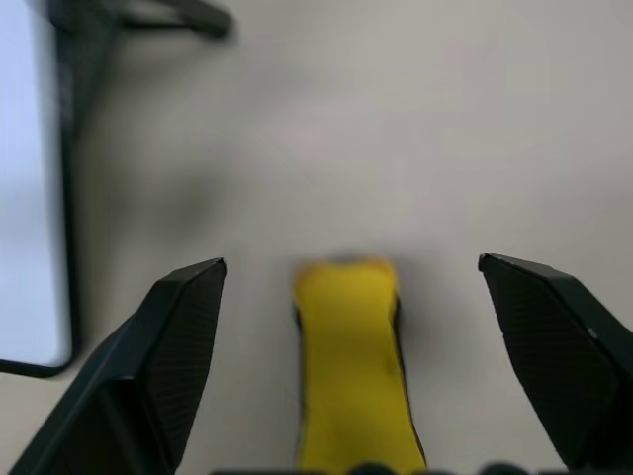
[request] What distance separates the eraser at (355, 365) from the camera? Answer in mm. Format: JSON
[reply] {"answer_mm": 126}
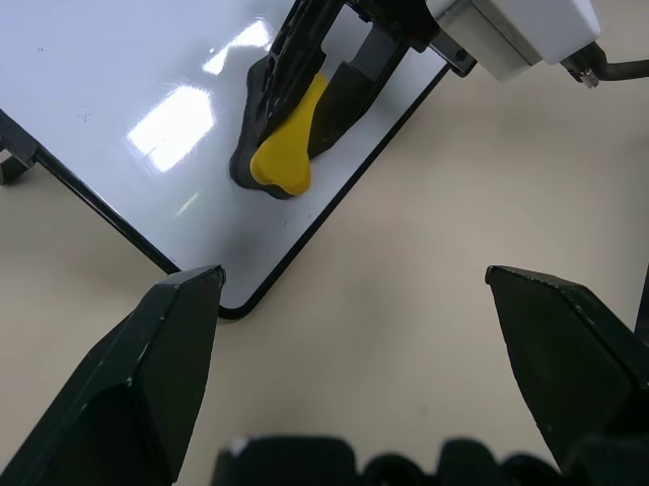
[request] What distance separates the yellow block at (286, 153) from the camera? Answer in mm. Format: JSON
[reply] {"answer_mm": 168}
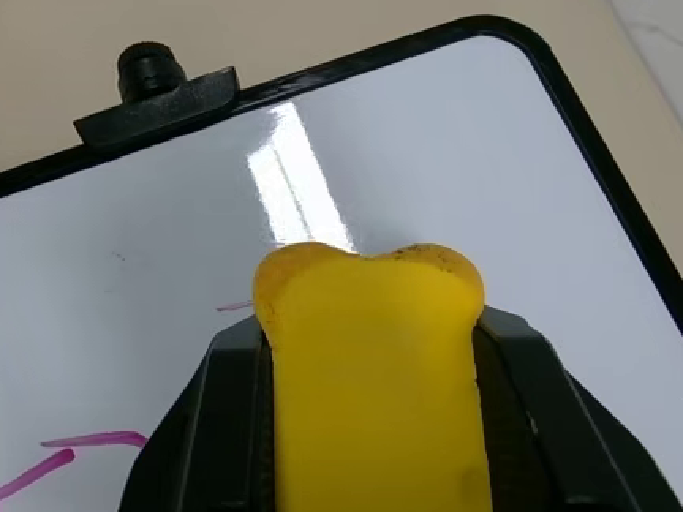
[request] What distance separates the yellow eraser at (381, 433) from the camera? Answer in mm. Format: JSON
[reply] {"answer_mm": 75}
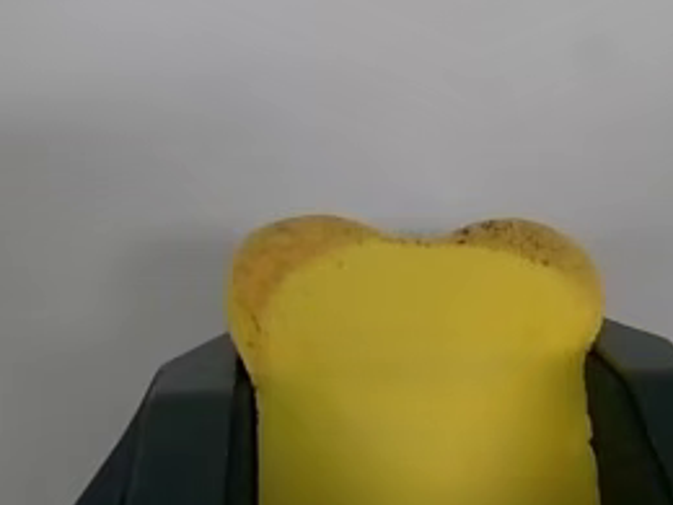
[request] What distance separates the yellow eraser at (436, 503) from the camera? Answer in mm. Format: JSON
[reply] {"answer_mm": 78}
